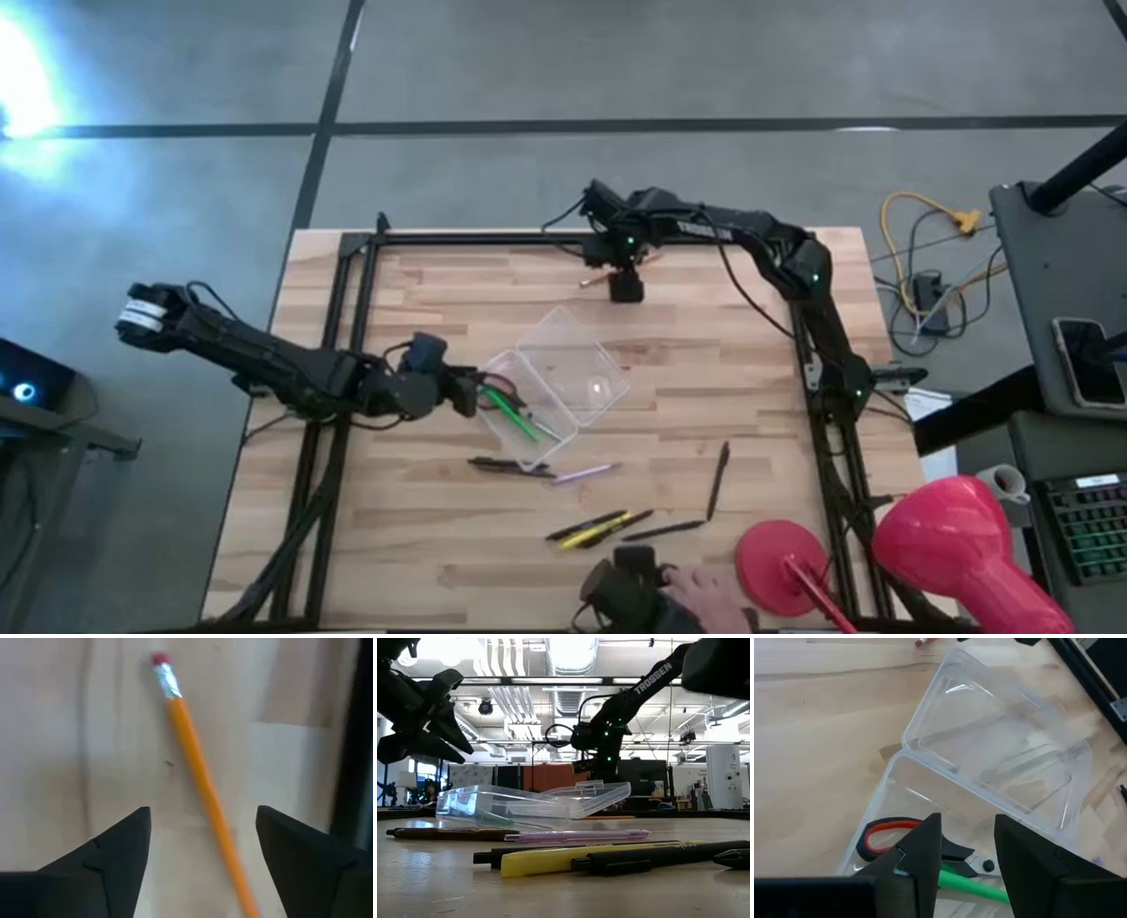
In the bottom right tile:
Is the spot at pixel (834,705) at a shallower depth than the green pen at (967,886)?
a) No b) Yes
a) No
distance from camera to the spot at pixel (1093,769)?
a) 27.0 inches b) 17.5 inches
b) 17.5 inches
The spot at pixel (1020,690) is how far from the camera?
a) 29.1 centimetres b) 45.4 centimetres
b) 45.4 centimetres
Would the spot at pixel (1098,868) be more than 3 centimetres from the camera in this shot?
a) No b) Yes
b) Yes
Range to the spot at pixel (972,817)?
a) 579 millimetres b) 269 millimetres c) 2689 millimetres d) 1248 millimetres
b) 269 millimetres
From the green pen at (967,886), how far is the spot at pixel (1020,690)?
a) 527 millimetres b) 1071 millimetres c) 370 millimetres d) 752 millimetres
c) 370 millimetres
